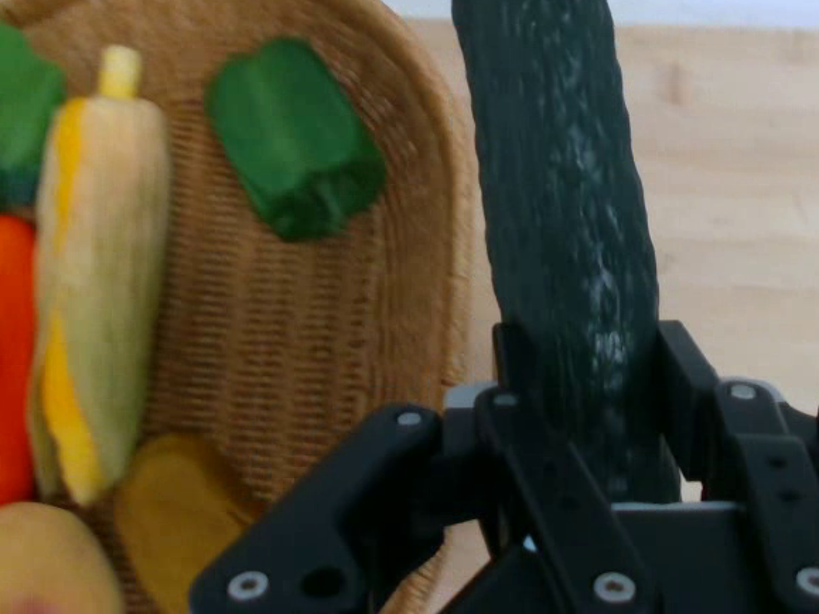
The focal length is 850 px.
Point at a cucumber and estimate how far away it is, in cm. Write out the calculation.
Location: (559, 205)
Edge pixels: (486, 228), (644, 205)
Span in the image = sqrt((644 - 486)^2 + (228 - 205)^2) = 160 px
Actual span: about 3.5 cm
Depth = focal length * actual span / span in the image = 850 * 3.5 / 160 = 18.6 cm
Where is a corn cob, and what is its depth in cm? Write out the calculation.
Location: (101, 302)
Edge pixels: (93, 503), (108, 52)
Span in the image = sqrt((108 - 93)^2 + (503 - 52)^2) = 451 px
Actual span: about 20.7 cm
Depth = focal length * actual span / span in the image = 850 * 20.7 / 451 = 39.0 cm
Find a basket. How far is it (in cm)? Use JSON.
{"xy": [354, 345], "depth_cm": 41.4}
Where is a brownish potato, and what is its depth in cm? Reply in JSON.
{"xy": [176, 524], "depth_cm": 35.2}
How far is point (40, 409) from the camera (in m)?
0.365
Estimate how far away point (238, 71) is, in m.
0.386
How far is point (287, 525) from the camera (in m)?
0.114
